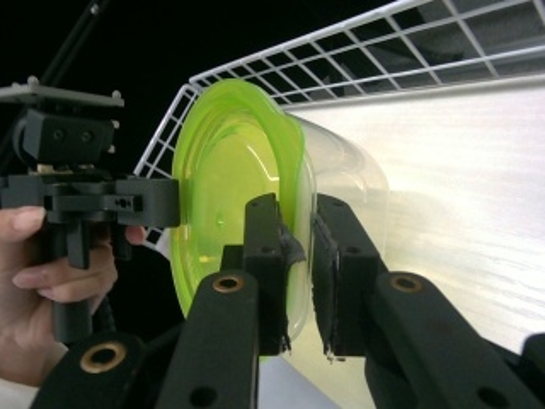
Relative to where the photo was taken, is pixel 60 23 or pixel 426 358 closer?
pixel 426 358

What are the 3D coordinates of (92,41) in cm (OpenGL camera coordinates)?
(-49.0, 44.4, -98.9)

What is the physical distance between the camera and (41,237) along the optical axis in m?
0.25

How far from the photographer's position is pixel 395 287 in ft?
0.23

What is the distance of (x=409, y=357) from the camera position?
0.183ft

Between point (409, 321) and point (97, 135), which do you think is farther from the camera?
point (97, 135)

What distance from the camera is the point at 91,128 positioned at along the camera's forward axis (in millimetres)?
250

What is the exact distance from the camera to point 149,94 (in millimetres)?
1091

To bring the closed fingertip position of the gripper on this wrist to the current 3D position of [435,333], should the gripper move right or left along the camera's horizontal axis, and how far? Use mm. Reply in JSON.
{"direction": "right", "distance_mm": 19}

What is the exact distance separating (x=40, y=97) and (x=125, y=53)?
925 mm

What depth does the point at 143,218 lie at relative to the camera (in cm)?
18.9

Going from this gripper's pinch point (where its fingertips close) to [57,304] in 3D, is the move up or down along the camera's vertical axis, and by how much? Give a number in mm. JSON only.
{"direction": "down", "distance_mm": 62}

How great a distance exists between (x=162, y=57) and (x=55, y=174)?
98.8 centimetres

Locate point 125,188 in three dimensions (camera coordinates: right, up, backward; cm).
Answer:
(-7.9, 0.9, -19.5)

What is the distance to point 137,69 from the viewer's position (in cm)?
105.9

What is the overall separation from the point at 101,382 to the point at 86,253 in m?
0.19

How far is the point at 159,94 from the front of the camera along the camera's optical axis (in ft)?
3.64

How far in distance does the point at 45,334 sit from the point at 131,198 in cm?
16.0

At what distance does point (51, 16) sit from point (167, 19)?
1.009 ft

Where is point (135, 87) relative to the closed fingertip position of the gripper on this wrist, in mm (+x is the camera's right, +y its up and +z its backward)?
(-405, 348, -950)

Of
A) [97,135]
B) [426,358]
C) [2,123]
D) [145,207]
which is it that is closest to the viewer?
[426,358]

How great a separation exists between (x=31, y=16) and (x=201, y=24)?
1.514 feet

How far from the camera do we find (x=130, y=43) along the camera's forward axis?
1.04m

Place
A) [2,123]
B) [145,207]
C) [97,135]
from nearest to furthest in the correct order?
[145,207] → [97,135] → [2,123]

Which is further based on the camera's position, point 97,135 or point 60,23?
point 60,23

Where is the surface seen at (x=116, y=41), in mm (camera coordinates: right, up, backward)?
(-438, 457, -1021)

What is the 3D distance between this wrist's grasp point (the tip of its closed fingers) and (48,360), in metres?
0.27
